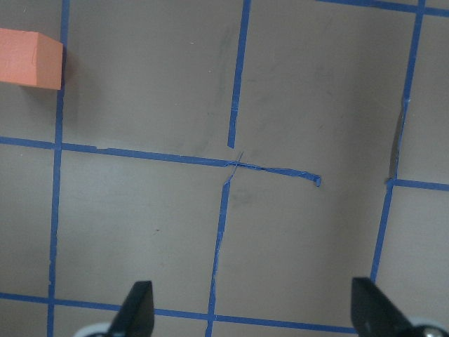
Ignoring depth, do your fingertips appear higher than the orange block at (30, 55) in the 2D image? No.
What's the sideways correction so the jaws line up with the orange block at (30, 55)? Left by 250 mm.
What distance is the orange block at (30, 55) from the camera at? ~391 mm.
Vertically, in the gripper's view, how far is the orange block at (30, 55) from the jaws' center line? Up by 170 mm.
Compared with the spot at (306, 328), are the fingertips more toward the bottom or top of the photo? Top.
